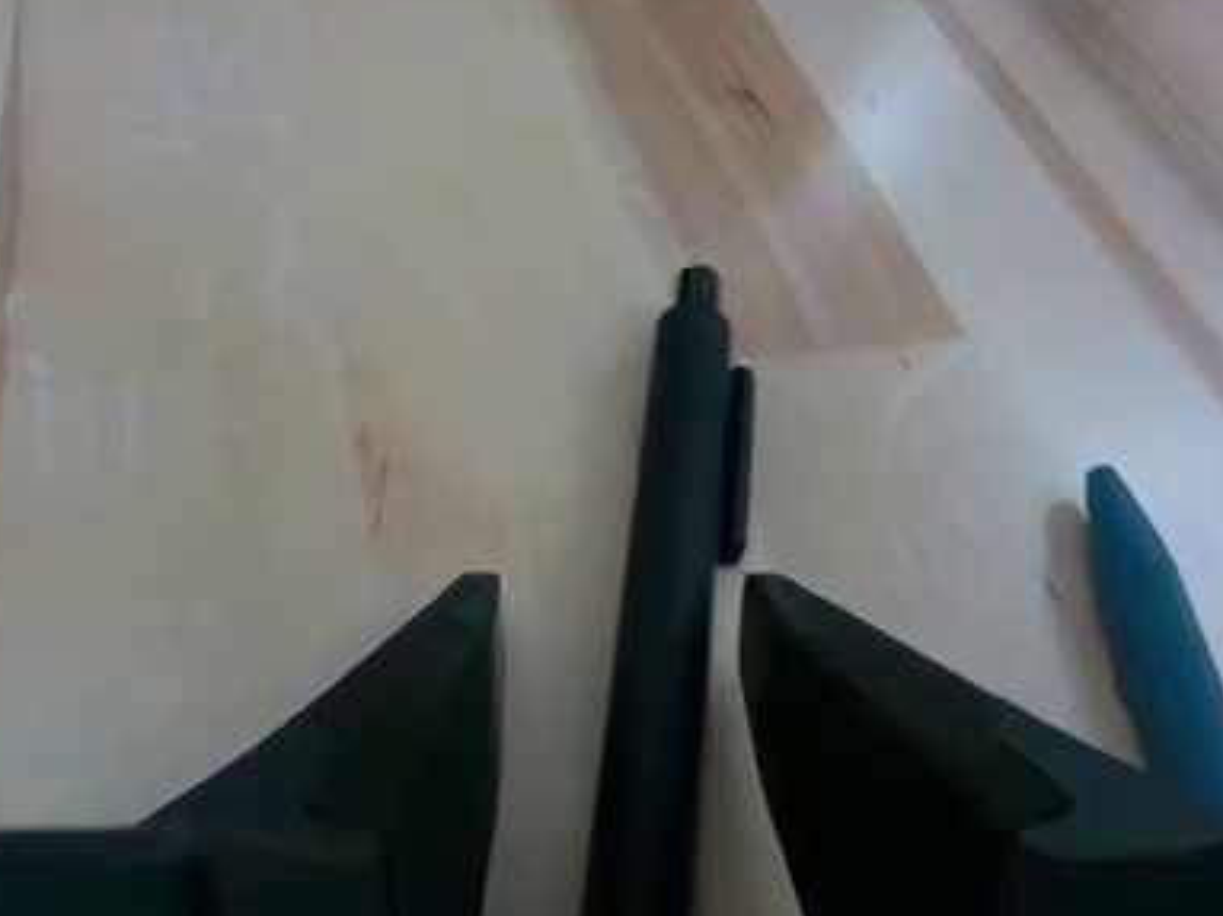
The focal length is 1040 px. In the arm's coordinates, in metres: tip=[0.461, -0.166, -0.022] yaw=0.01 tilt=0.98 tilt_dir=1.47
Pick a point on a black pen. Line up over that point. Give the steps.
Black pen: pixel (659, 627)
Where the gripper would land: (620, 624)
Gap right in the image ≈ 0.004 m
Gap up in the image ≈ -0.001 m
Image right, in the arm's axes = (cos(yaw), sin(yaw)) = (cos(0.01), sin(0.01)) = (1.000, 0.010)
Image up, in the arm's axes = (-sin(yaw), cos(yaw)) = (-0.010, 1.000)
Move = gap right × image right + gap up × image up = 0.004 × (1.000, 0.010) + (-0.001) × (-0.010, 1.000) = (0.004, -0.001) m
Goal = tip + move = (0.461, -0.166) + (0.004, -0.001) = (0.465, -0.167) m
Length of the move = √(0.004² + (-0.001)²) = 0.004 m
Lined up to begin with (within 0.02 m)? 0.004 < 0.02, so yes
